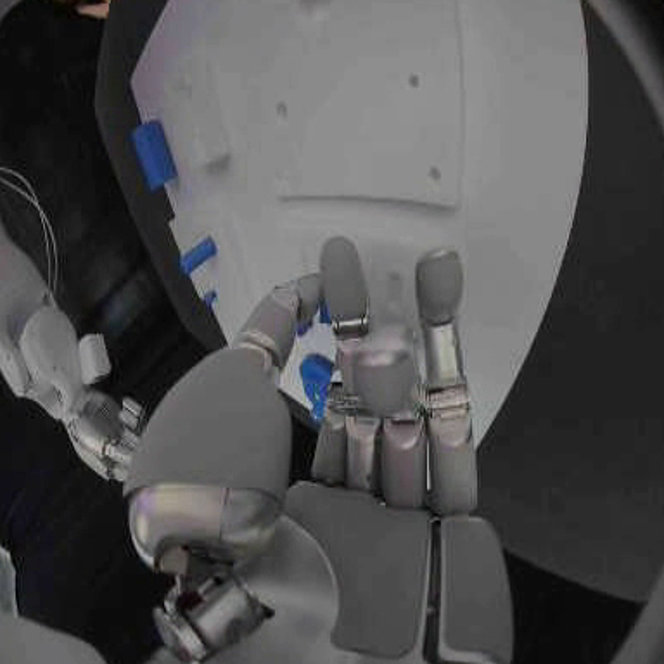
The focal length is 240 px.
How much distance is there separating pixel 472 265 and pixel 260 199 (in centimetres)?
14.2

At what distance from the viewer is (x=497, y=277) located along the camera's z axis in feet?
0.32

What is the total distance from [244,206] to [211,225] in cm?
4.8

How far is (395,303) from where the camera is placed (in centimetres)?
12.9

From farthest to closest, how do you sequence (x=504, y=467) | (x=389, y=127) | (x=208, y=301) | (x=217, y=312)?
(x=217, y=312) → (x=208, y=301) → (x=504, y=467) → (x=389, y=127)

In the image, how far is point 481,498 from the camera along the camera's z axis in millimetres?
187

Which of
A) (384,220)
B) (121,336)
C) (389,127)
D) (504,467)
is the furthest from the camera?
(121,336)

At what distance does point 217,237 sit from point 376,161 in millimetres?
164

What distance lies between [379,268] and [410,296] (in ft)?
0.07

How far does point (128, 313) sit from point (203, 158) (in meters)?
1.23

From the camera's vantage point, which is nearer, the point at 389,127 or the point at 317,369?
the point at 389,127

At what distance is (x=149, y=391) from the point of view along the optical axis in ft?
3.44

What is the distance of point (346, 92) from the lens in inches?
3.38

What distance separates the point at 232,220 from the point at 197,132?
0.237 ft

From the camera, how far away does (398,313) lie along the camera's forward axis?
0.13 metres

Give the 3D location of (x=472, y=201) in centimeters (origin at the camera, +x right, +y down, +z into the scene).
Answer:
(6.2, -4.6, 8.8)

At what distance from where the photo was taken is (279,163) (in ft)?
0.41

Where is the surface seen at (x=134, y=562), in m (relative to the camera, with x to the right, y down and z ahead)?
(-0.702, 0.672, 0.480)

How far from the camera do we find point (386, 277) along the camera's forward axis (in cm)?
12.5

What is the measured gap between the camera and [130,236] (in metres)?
0.79

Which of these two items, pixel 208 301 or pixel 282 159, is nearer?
pixel 282 159

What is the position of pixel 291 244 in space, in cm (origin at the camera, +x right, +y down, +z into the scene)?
(-2.7, -4.8, 15.4)

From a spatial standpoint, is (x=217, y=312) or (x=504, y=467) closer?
(x=504, y=467)
